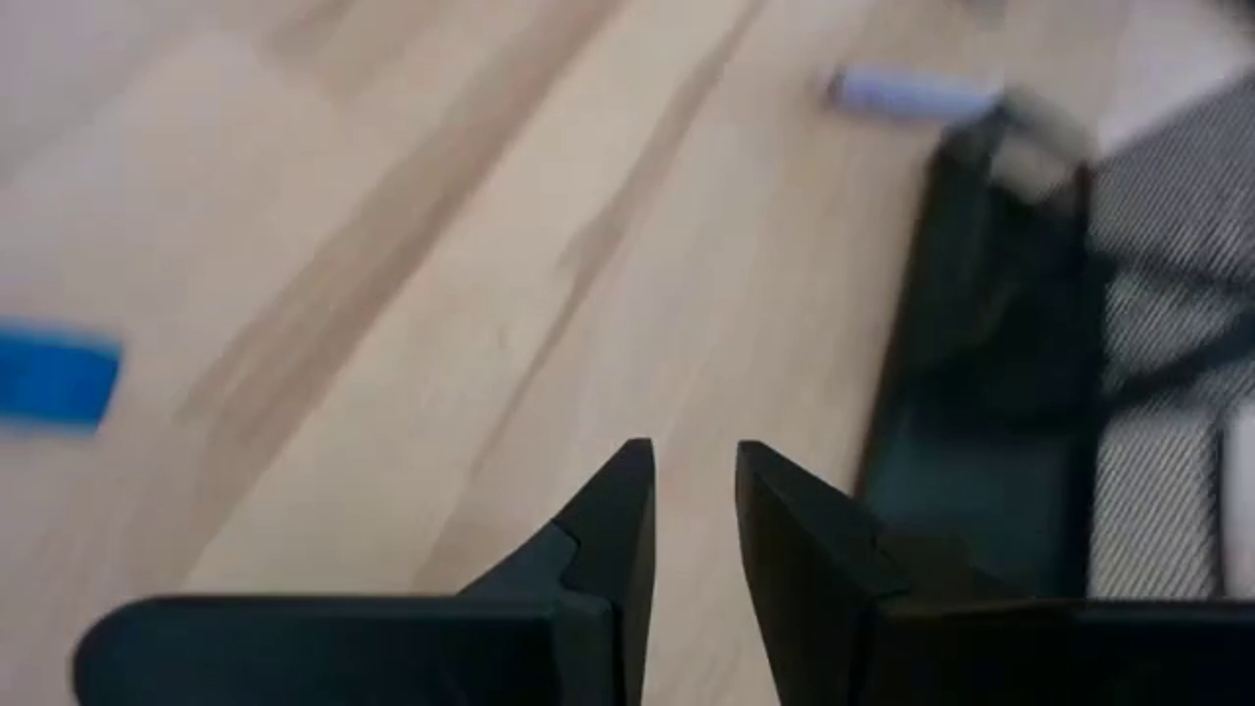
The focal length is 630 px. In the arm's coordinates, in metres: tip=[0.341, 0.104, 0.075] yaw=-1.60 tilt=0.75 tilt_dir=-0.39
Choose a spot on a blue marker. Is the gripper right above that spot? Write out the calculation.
Blue marker: at (59, 363)
Going straight down, the gripper lands at: (566, 512)
Gap right in the picture ~ -0.136 m
Gap up in the picture ~ 0.032 m
Picture right, in the arm's axes = (cos(yaw), sin(yaw)) = (cos(-1.60), sin(-1.60)) = (-0.029, -1.000)
Picture up, in the arm's axes = (-sin(yaw), cos(yaw)) = (1.000, -0.029)
Move = gap right * picture right + gap up * picture up = -0.136 * (-0.029, -1.000) + 0.032 * (1.000, -0.029) = (0.036, 0.135) m
New position = tip + move = (0.341, 0.104) + (0.036, 0.135) = (0.377, 0.239) m
Distance to move = sqrt(0.036**2 + 0.135**2) = 0.140 m
Lined up (within 0.02 m)? 0.140 >= 0.02, so no
